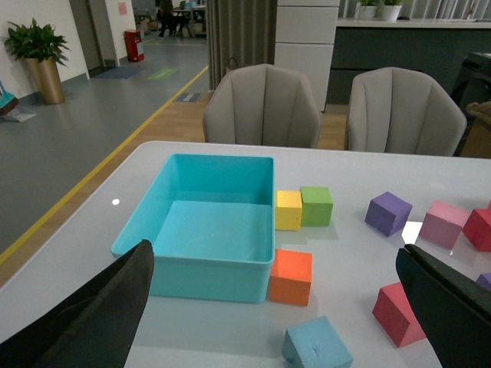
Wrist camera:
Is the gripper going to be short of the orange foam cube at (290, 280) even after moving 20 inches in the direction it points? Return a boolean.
False
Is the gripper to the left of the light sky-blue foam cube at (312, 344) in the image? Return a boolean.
True
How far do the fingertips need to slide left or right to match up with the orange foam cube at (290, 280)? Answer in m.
Right: 0.058 meters
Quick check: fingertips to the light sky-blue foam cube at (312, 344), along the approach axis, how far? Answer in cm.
14.4 centimeters
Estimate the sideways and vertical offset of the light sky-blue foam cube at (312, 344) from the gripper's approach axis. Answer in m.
Right: 0.072 meters / down: 0.274 meters
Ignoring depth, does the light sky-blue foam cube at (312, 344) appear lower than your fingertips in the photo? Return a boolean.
True
